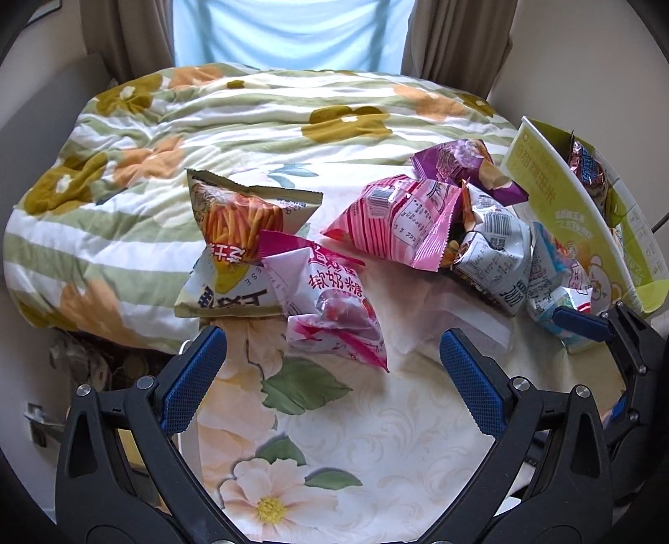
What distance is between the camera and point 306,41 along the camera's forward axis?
39.24 inches

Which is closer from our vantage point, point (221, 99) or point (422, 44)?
point (221, 99)

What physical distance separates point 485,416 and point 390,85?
104.5 centimetres

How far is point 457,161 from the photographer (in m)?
0.25

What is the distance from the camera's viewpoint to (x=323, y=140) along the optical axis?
631 millimetres

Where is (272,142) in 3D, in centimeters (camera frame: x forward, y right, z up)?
(62.6, -16.2, 30.2)

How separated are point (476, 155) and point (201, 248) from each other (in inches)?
19.34

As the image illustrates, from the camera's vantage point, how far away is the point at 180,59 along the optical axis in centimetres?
89.8

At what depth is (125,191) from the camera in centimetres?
50.2

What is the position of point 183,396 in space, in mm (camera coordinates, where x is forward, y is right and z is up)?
(66, -51, -48)

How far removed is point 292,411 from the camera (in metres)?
0.17

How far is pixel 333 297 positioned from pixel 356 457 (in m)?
0.13

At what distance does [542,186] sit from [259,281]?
1.126 feet

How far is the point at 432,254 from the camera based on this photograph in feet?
0.58

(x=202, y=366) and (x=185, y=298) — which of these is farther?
(x=185, y=298)

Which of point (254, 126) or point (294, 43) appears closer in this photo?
point (254, 126)

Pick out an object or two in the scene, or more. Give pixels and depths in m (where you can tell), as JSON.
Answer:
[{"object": "floral-cloth table", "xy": [376, 440], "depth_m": 0.164}, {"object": "flowered quilt", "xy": [251, 126], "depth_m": 0.677}, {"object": "purple bag", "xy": [464, 168], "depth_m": 0.246}, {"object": "pink-white candy bag", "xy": [330, 306], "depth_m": 0.165}, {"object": "green box", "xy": [556, 197]}, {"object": "grey-white bag", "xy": [494, 260], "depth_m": 0.182}]

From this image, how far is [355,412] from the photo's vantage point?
0.18m
